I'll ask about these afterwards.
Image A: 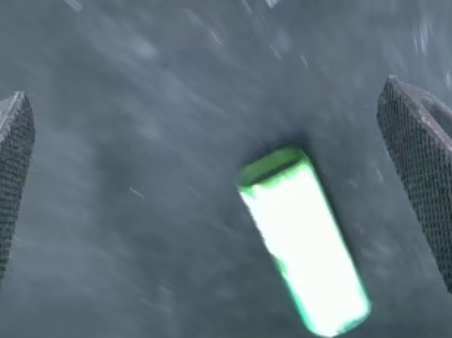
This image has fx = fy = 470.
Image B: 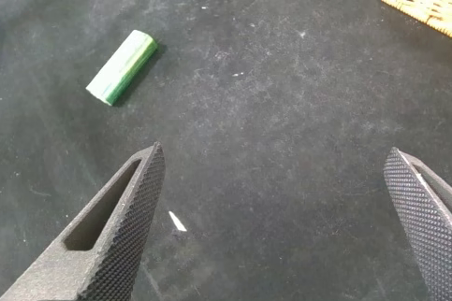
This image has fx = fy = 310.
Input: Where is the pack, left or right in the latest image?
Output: Left
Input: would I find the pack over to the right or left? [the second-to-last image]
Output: Right
